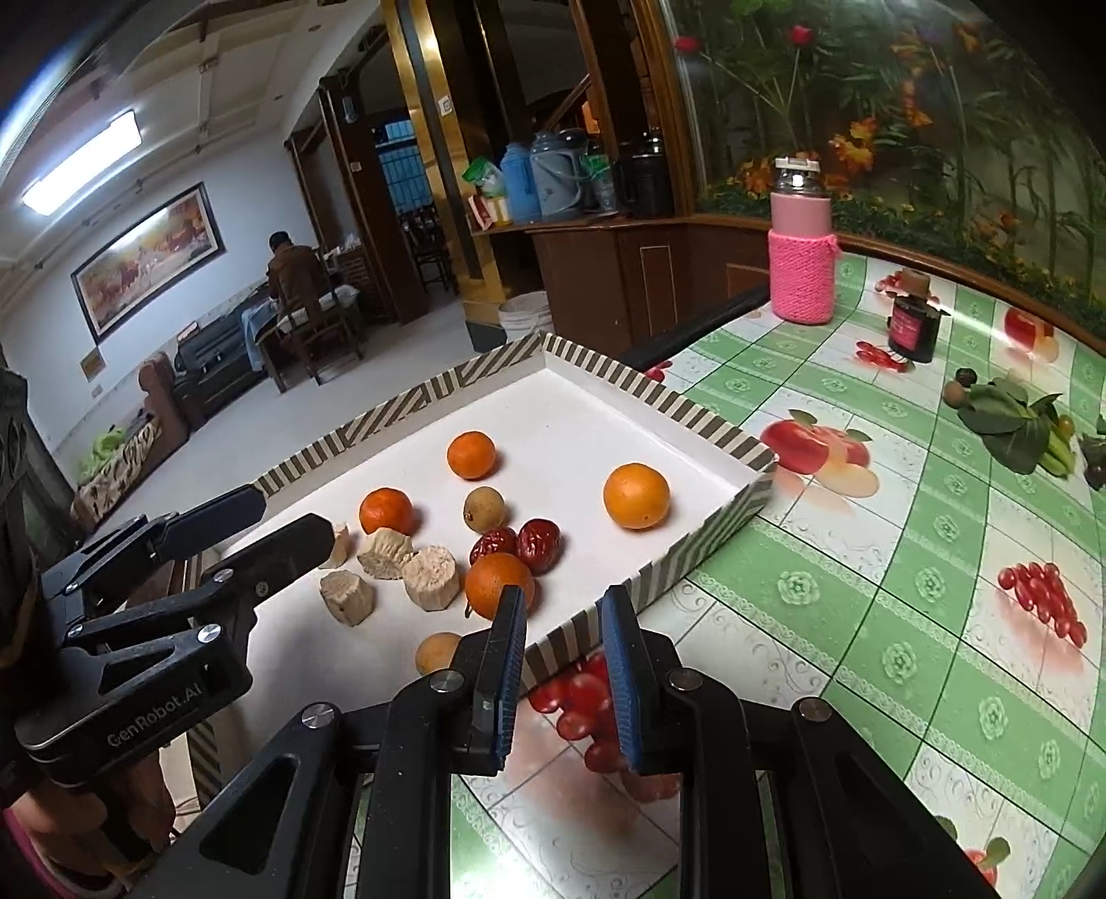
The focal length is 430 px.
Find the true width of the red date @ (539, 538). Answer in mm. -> 21 mm, roughly.
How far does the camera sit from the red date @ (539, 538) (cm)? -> It's about 21.0 cm away.
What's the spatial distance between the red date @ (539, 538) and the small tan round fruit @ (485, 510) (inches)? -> approx 1.4 in
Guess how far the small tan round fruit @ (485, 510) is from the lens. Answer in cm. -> 22.6 cm, roughly.
